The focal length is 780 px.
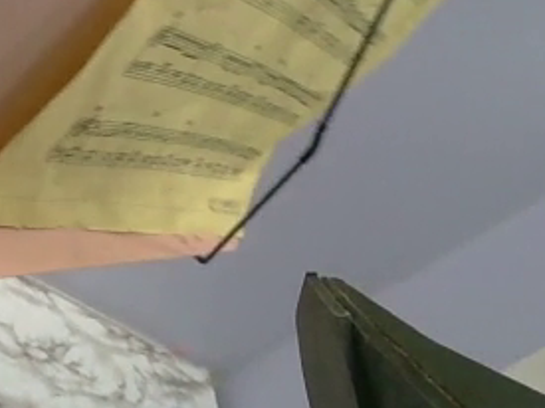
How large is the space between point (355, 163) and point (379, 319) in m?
0.88

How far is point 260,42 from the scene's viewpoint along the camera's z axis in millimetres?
309

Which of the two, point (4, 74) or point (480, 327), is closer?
point (4, 74)

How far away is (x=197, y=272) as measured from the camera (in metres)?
1.07

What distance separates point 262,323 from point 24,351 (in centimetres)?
40.2

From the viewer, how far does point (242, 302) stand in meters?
1.14

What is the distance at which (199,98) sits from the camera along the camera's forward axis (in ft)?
1.02

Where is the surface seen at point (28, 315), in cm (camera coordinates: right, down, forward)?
(-30.6, 14.1, 94.3)

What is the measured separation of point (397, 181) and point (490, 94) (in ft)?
0.51

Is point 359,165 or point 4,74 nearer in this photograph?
point 4,74

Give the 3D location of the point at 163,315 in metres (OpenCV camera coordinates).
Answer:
(-0.161, 0.164, 1.127)

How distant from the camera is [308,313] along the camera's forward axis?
0.488ft

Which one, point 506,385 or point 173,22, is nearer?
point 506,385

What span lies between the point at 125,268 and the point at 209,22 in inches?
31.69

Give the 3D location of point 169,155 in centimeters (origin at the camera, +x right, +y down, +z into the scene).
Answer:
(-4.5, -2.1, 33.3)

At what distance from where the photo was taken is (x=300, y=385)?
1185mm

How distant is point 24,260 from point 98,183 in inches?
1.76

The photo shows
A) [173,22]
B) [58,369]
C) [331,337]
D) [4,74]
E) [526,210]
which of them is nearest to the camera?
[331,337]

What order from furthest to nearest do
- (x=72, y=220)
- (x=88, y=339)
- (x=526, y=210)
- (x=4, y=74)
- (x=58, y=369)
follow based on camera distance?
(x=526, y=210)
(x=88, y=339)
(x=58, y=369)
(x=72, y=220)
(x=4, y=74)

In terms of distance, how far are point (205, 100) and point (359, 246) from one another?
2.652 feet

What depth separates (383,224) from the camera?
3.546 ft

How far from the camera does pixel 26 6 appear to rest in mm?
202

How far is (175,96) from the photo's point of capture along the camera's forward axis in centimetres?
29.4
